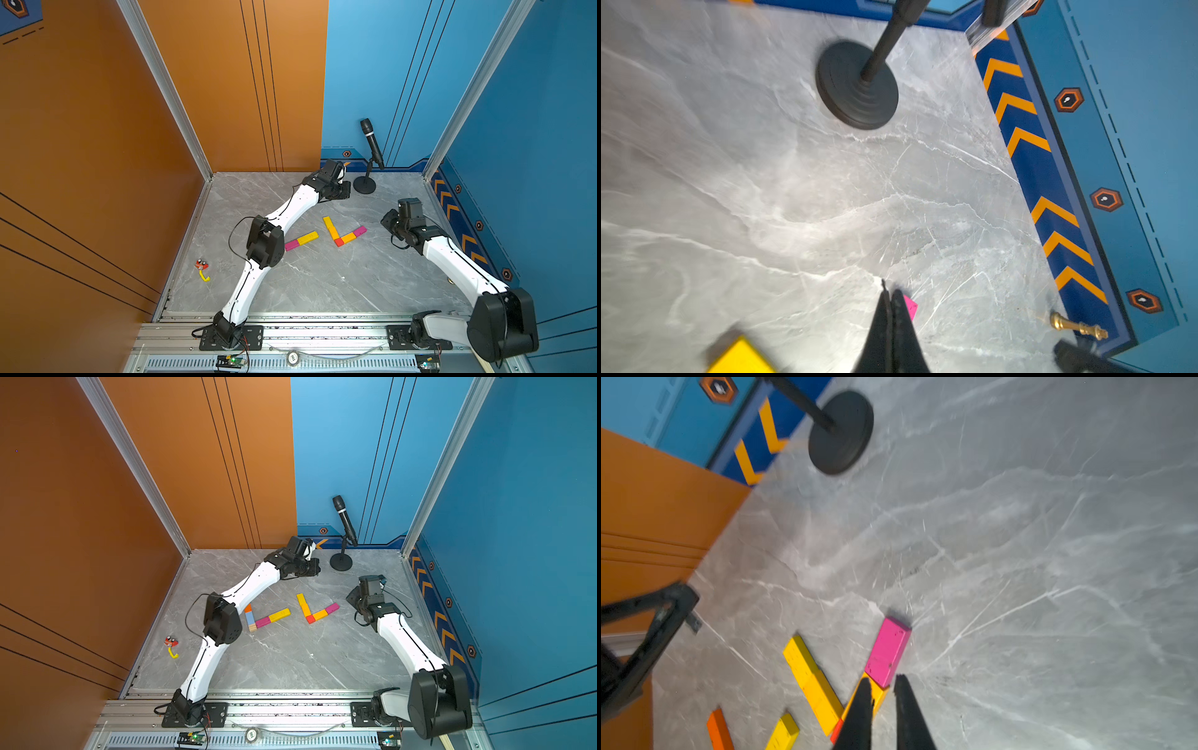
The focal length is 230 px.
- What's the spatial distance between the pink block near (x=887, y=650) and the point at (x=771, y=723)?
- Around 24.6 cm
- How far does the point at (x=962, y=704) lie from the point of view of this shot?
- Around 21.2 cm
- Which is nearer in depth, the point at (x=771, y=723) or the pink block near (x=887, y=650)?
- The pink block near (x=887, y=650)
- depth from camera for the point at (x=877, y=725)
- Around 24.9 cm
